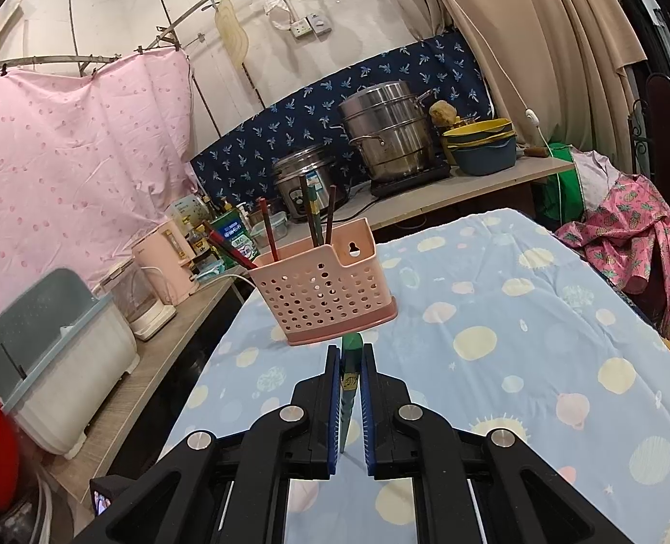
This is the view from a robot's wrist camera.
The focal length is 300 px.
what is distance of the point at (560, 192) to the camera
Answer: about 740 millimeters
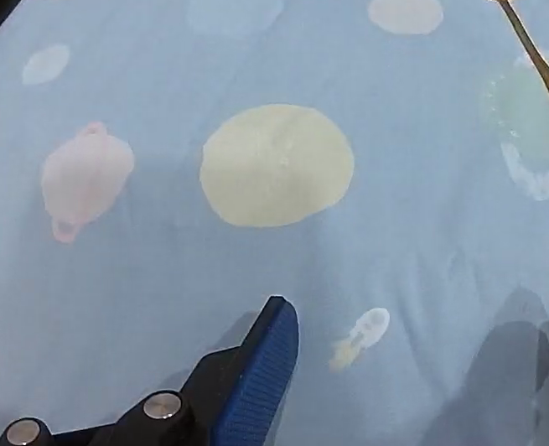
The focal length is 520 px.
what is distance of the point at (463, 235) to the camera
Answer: about 135 millimeters
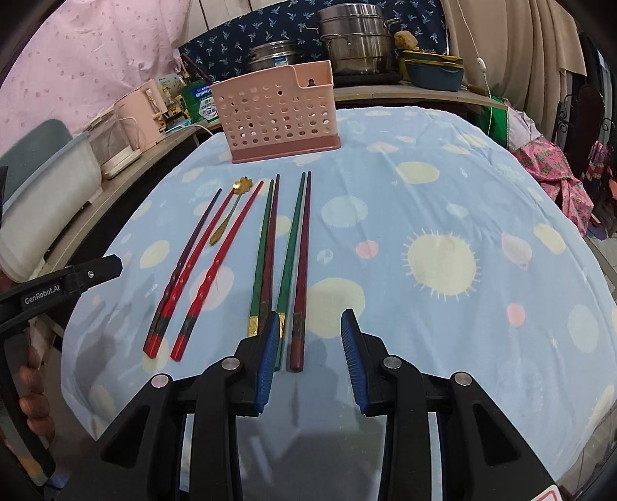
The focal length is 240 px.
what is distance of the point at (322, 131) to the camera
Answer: about 326 millimeters
